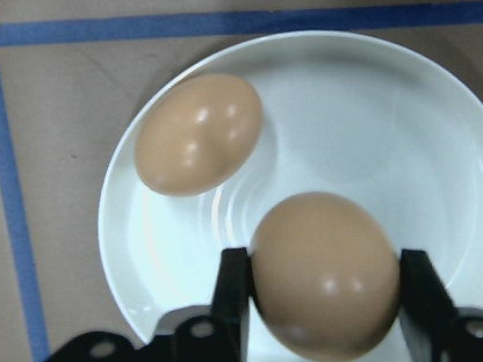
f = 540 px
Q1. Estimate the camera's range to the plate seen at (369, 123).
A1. About 9.2 inches.

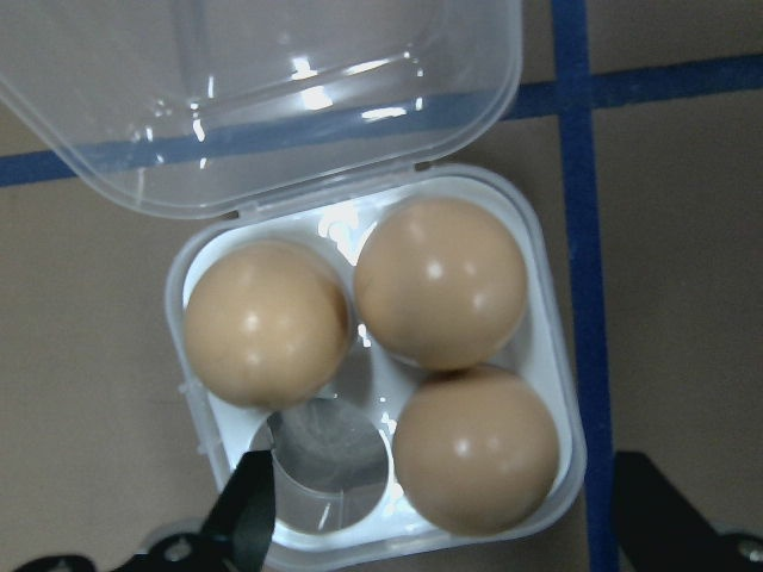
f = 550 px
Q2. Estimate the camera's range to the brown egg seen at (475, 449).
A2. About 4.8 inches.

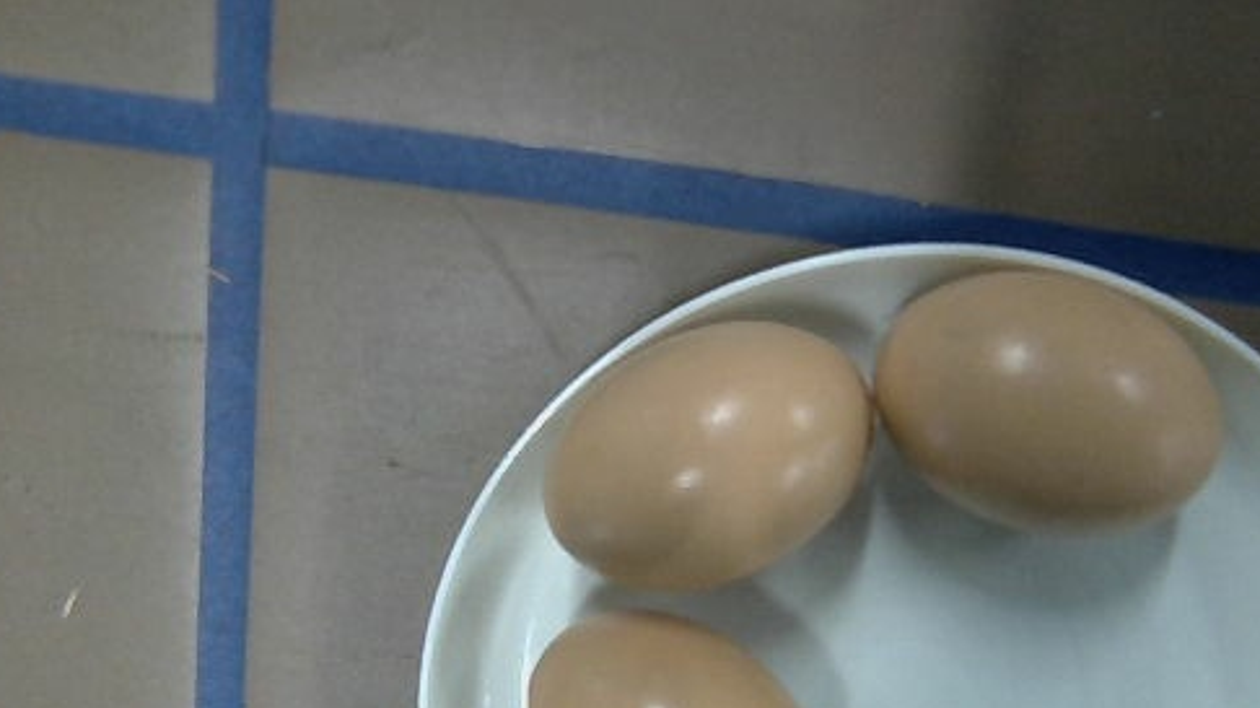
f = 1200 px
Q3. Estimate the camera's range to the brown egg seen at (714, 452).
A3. About 7.5 inches.

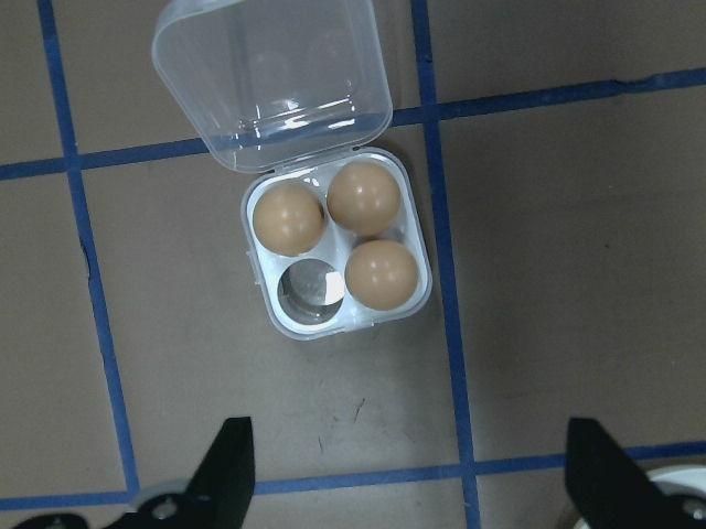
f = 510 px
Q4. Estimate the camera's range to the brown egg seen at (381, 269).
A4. About 10.8 inches.

